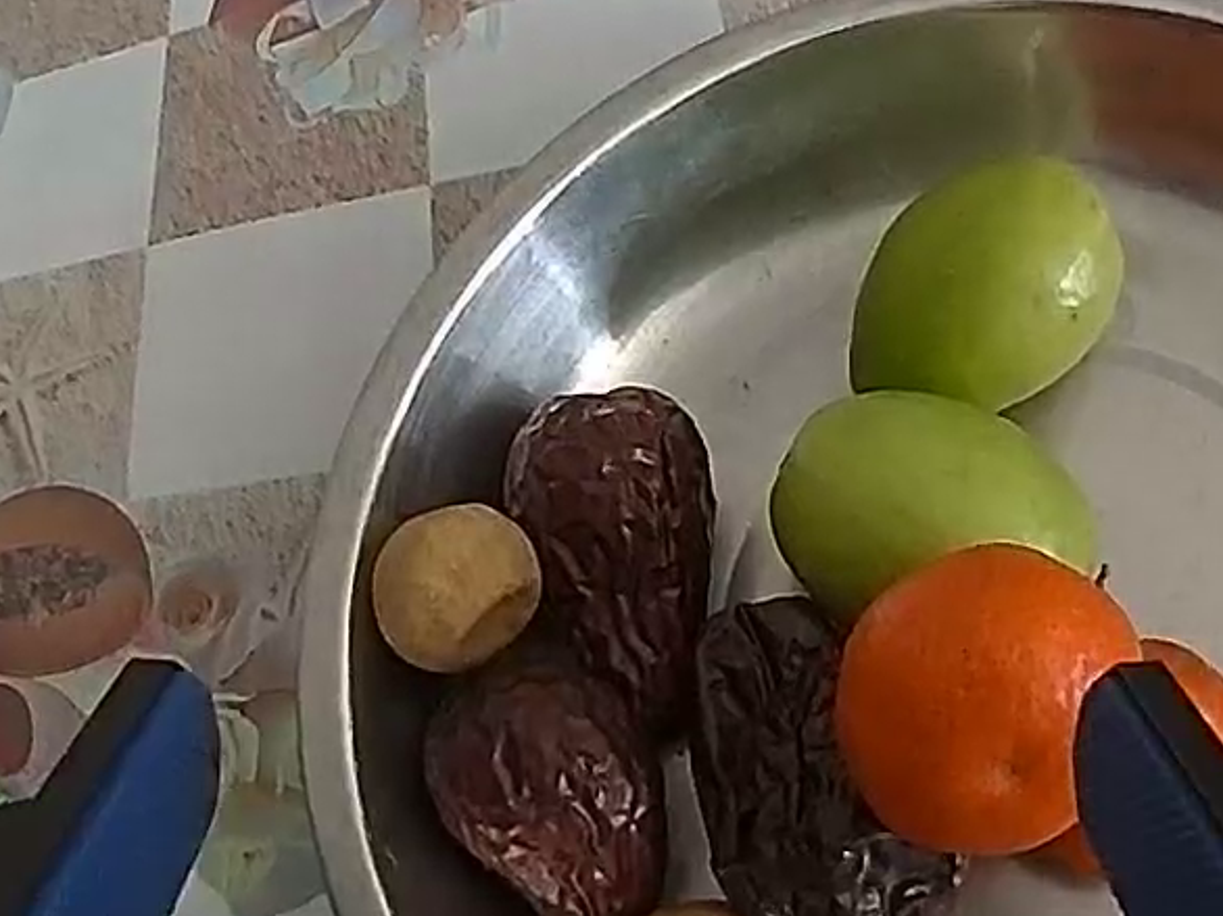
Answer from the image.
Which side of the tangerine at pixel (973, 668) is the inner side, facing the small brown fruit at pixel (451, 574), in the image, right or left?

left

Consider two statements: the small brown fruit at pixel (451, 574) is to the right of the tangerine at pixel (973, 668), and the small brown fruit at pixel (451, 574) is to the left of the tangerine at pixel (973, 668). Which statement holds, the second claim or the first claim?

the second claim

